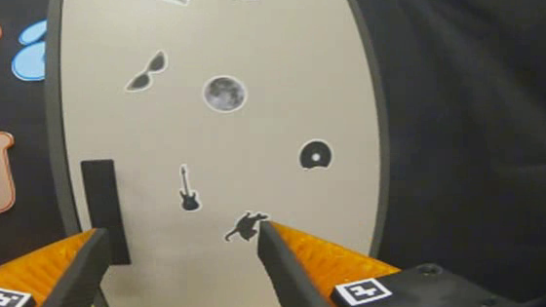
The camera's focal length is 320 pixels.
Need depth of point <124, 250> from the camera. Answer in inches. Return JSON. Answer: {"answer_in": 11.8}
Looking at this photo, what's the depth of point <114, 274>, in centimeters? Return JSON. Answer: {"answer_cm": 30.1}
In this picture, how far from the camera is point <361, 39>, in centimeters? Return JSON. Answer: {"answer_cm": 41.3}
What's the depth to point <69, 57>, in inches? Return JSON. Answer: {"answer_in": 10.7}
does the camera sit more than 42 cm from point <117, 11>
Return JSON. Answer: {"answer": false}
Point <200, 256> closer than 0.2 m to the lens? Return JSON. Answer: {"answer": false}
